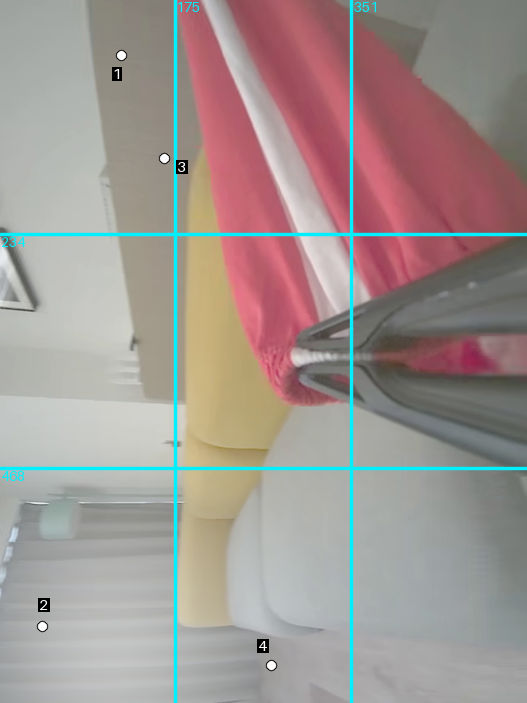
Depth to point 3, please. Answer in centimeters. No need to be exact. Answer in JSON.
{"estimate_cm": 87}

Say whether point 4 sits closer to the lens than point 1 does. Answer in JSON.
{"estimate": false}

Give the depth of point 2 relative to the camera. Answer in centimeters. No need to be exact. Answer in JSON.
{"estimate_cm": 262}

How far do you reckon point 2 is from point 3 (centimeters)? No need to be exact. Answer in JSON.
{"estimate_cm": 339}

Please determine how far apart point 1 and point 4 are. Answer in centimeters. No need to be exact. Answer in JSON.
{"estimate_cm": 311}

